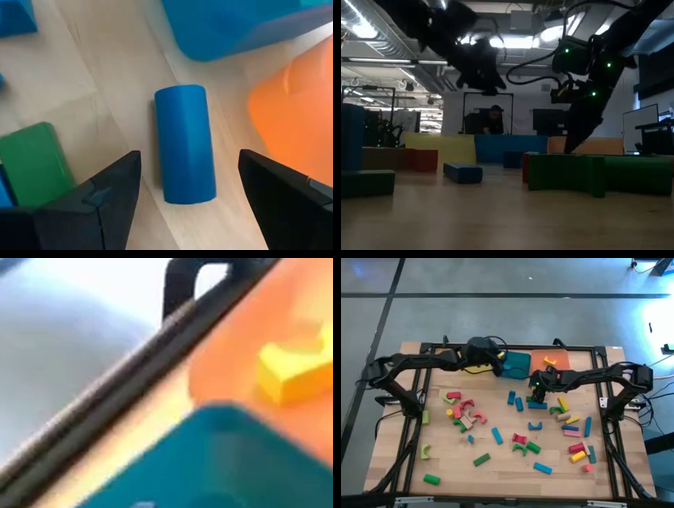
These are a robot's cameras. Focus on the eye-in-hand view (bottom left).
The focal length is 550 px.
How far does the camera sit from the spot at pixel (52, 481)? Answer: 33.0 cm
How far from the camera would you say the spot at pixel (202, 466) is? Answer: 31.3 cm
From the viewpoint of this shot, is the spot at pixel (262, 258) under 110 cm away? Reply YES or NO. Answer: YES
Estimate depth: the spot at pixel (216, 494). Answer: 32.5 cm
